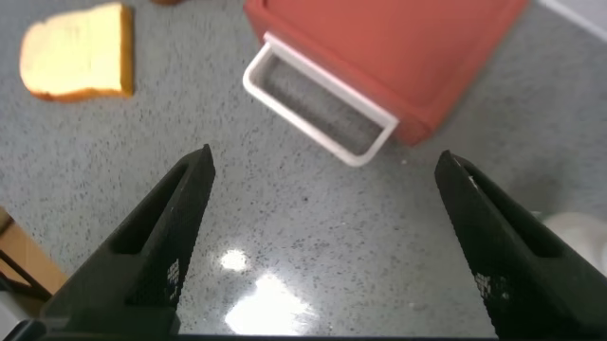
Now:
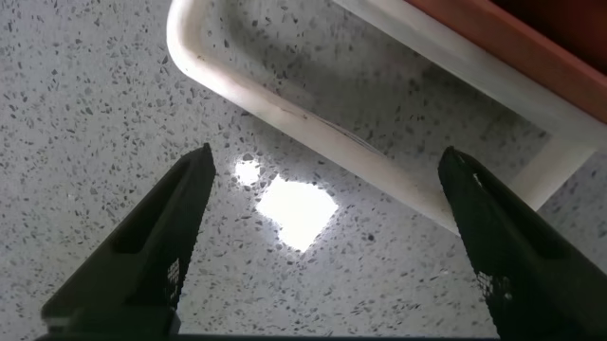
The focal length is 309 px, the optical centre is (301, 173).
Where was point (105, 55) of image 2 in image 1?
[196, 99]
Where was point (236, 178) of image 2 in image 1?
[243, 161]
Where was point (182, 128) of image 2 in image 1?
[222, 134]
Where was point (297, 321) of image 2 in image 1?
[259, 251]
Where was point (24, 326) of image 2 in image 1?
[85, 246]
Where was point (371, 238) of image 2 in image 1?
[306, 199]
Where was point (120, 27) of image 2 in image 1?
[207, 89]
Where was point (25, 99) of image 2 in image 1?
[150, 113]
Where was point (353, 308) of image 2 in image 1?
[292, 243]
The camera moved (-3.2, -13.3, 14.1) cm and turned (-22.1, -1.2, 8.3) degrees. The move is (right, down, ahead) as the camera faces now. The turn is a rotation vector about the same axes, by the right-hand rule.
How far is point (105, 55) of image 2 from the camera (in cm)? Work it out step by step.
In image 1: (196, 99)
Lens distortion: small
With the camera's turn undone = (196, 99) rotated by (22.1, 1.2, -8.3) degrees = (164, -26)
Parallax in y = -26 - 55 = -81 px
Pixels from centre = -26 - 173 = -199 px
Depth = (focal length * move down - pixels from centre * move ahead) / parallax = (309 * (-13.3) - (-199) * 14.1) / (-81) = (-4109.7 - (-2805.9)) / (-81) = -1303.8 / (-81) = 16.1 cm
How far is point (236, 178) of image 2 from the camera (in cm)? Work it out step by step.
In image 1: (243, 161)
Lens distortion: small
With the camera's turn undone = (243, 161) rotated by (22.1, 1.2, -8.3) degrees = (234, 43)
Parallax in y = 43 - 178 = -135 px
Pixels from centre = 43 - 173 = -130 px
Depth = (focal length * move down - pixels from centre * move ahead) / parallax = (309 * (-13.3) - (-130) * 14.1) / (-135) = (-4109.7 - (-1833)) / (-135) = -2276.7 / (-135) = 16.9 cm
